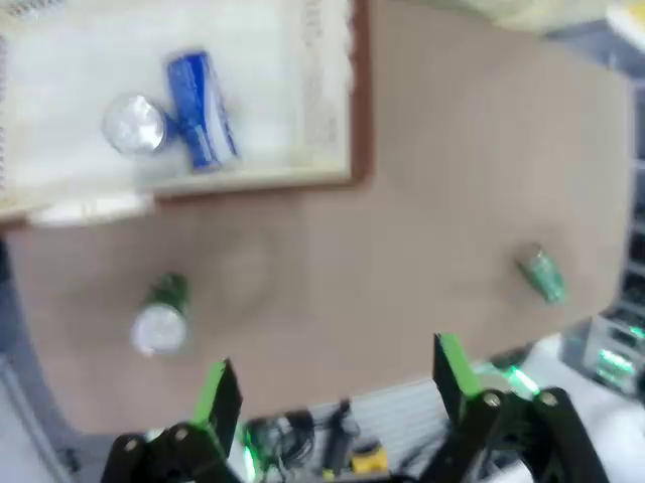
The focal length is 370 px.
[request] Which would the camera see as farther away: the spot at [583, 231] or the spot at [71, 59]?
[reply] spot at [583, 231]
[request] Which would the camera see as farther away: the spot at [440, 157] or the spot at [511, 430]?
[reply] spot at [440, 157]
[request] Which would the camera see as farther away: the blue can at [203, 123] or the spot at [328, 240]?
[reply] spot at [328, 240]
